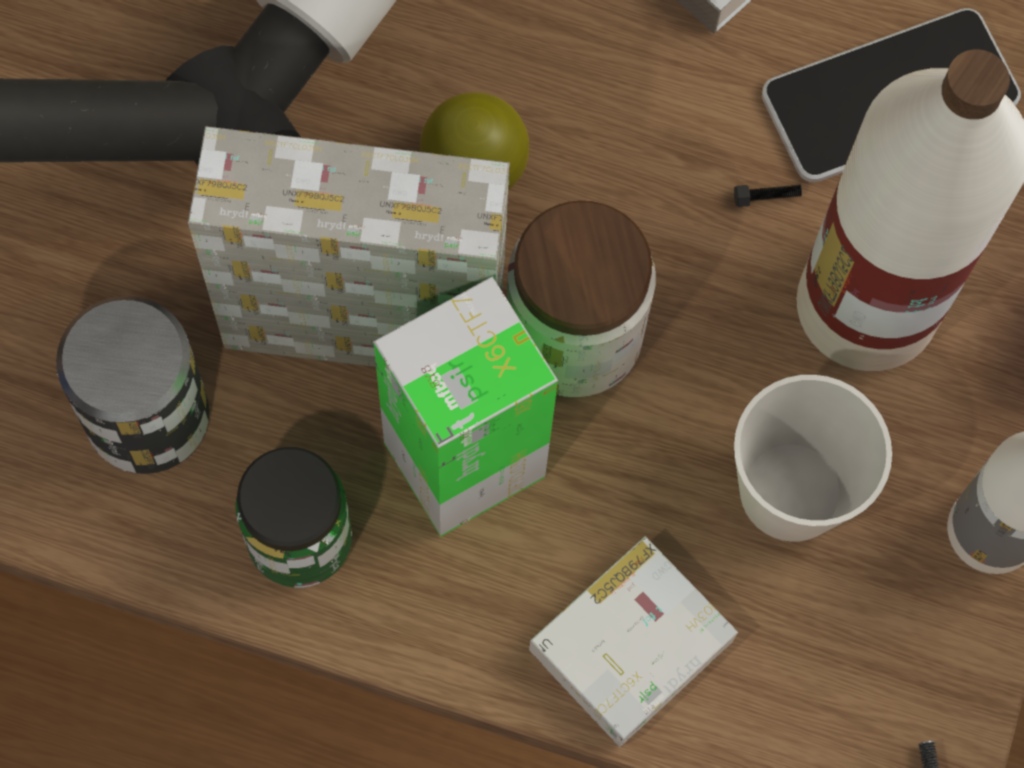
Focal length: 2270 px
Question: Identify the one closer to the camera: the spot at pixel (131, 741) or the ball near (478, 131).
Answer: the ball near (478, 131)

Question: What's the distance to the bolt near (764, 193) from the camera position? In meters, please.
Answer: 1.40 m

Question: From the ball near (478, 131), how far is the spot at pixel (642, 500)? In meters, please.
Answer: 0.24 m

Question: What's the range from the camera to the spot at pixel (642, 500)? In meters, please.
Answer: 1.35 m

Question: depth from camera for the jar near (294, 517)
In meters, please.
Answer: 1.24 m

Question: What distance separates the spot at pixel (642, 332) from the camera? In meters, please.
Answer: 1.32 m

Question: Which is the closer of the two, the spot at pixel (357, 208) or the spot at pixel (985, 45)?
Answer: the spot at pixel (357, 208)

